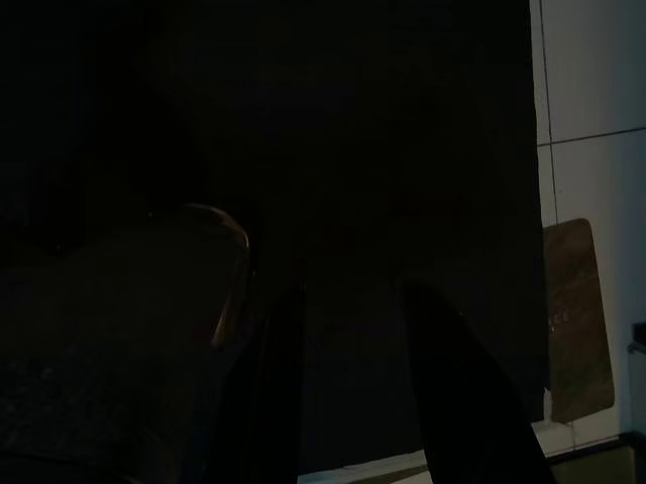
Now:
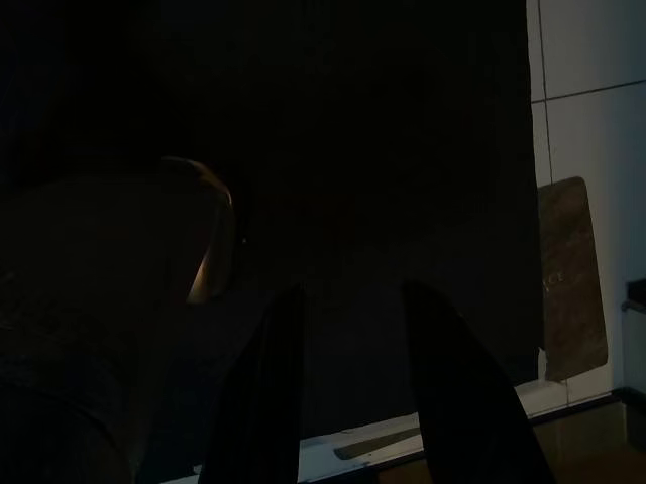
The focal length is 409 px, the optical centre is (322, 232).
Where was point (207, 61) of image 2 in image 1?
[226, 99]
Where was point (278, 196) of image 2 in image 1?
[289, 229]
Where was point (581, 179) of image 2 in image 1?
[586, 221]
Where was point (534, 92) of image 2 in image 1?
[540, 137]
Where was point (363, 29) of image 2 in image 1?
[377, 74]
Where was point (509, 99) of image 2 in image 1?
[515, 142]
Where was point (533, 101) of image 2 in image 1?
[539, 144]
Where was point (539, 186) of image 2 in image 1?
[544, 226]
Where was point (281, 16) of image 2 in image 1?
[298, 60]
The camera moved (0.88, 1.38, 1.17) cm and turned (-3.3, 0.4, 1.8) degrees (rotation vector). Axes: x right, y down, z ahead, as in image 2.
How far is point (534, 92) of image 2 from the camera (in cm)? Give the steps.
Match in image 1: (540, 137)
Lens distortion: small
Without the rotation = (540, 137) rotated by (3.3, -0.4, -1.8) degrees = (536, 105)
Parallax in y = 105 - 92 = 13 px
Pixels from centre = 105 - 232 = -127 px
Depth = (focal length · move down - pixels from centre · move ahead) / parallax = (409 · 1.38 - (-127) · 1.17) / 13 = (564.42 - (-148.59)) / 13 = 713.01 / 13 = 54.8 cm
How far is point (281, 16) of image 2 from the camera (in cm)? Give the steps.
Match in image 1: (298, 60)
Lens distortion: small
Without the rotation = (298, 60) rotated by (3.3, -0.4, -1.8) degrees = (289, 32)
Parallax in y = 32 - 16 = 16 px
Pixels from centre = 32 - 232 = -200 px
Depth = (focal length · move down - pixels from centre · move ahead) / parallax = (409 · 1.38 - (-200) · 1.17) / 16 = (564.42 - (-234)) / 16 = 798.42 / 16 = 49.9 cm
